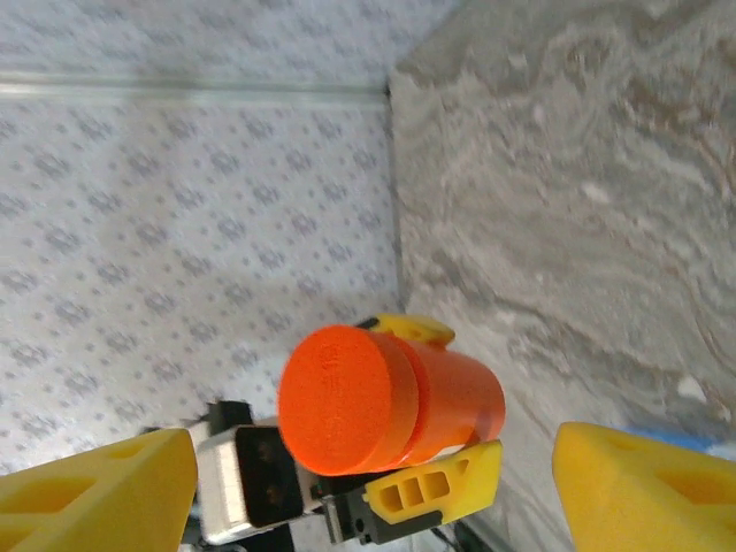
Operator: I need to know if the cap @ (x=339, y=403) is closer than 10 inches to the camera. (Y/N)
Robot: Y
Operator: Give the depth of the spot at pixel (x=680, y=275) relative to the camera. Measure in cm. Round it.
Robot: 34 centimetres
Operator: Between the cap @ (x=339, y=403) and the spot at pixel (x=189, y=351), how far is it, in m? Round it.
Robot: 0.70 metres
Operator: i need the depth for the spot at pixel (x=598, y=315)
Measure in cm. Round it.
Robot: 42 centimetres
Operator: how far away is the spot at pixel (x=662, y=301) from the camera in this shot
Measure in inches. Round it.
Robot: 14 inches
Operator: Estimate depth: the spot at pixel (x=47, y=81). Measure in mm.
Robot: 677 millimetres
